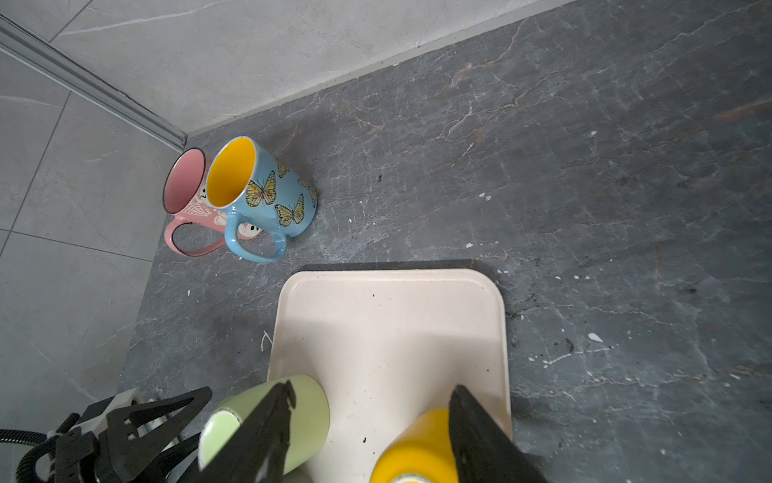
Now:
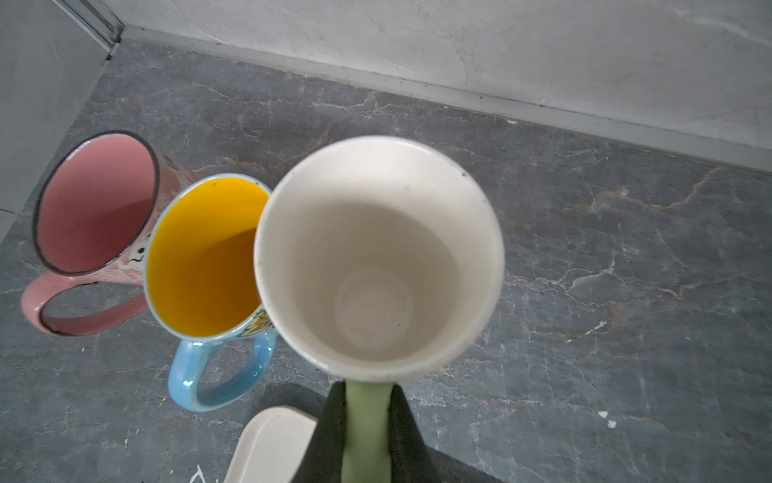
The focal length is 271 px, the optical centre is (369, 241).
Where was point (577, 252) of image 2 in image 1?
[448, 113]
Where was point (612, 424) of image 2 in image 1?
[488, 198]
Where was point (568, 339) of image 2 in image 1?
[452, 164]
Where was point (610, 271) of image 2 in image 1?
[470, 113]
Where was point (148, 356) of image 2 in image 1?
[229, 288]
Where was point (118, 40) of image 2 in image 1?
[185, 143]
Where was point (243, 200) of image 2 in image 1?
[241, 152]
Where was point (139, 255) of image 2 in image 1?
[204, 193]
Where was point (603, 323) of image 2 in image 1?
[471, 144]
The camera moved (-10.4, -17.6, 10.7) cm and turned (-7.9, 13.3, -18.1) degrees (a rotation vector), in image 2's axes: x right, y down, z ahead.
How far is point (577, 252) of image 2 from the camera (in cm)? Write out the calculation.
In image 1: (448, 113)
Lens distortion: small, but non-square pixels can throw off triangulation
Depth by eye ≈ 22.6 cm
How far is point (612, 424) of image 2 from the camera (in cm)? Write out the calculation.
In image 1: (488, 198)
Lens distortion: small, but non-square pixels can throw off triangulation
Depth by eye ≈ 19.6 cm
